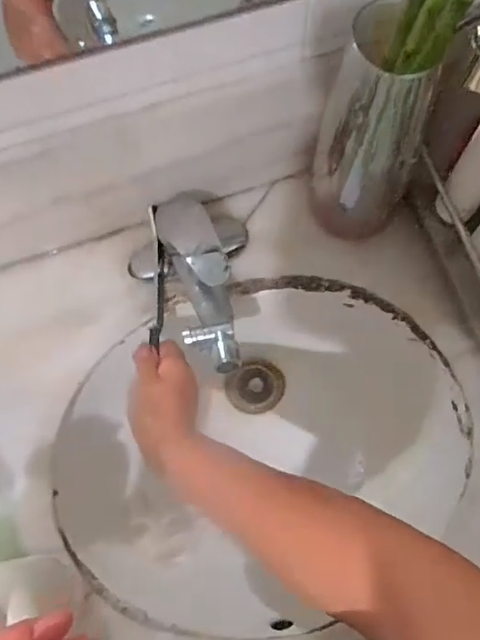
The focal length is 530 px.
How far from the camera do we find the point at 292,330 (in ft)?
2.410

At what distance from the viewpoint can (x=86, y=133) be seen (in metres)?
0.466

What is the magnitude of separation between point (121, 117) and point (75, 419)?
1.007 ft

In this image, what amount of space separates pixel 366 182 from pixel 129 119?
220mm

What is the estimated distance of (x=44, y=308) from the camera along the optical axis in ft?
1.855

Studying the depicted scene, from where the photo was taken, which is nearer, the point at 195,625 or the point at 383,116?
the point at 383,116

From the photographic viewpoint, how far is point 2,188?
487 millimetres

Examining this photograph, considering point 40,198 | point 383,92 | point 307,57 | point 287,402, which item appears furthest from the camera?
point 287,402

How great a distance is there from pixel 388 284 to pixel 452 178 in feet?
0.390

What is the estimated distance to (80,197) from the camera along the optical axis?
0.531 metres

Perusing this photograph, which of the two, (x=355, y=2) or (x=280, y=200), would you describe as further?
(x=280, y=200)

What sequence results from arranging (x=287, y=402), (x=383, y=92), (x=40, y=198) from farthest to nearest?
(x=287, y=402) > (x=40, y=198) > (x=383, y=92)

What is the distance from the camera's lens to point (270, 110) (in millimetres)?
504

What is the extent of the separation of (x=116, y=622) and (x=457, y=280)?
461 mm

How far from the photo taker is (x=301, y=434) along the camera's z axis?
67.4 centimetres

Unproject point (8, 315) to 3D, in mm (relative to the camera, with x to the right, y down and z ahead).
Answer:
(-235, -2, 566)

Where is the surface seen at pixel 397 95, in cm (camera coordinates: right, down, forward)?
(12.1, -16.8, 41.7)

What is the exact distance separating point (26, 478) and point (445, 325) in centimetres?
44.0

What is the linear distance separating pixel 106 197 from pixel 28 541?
33.6 centimetres

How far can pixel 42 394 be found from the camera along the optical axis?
0.541 meters

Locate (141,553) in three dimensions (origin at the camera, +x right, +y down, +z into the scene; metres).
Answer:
(-0.106, 0.254, 0.558)

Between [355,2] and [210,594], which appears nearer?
[355,2]

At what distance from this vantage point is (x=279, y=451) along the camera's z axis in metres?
0.675
